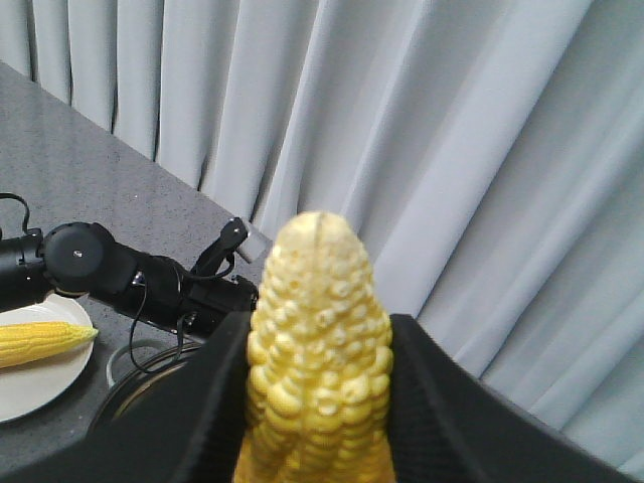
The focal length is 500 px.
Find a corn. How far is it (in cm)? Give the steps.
Position in the image: (320, 357)
Opposite edges: (248, 347), (388, 347)
Apparent span = 388 - 248 = 140 px
Real span ≈ 3.0 cm
Distance = focal length × real span / apparent span = 500 × 3.0 / 140 = 10.7 cm
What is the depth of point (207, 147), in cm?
89.9
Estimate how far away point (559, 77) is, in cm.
55.1
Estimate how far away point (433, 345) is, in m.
0.102
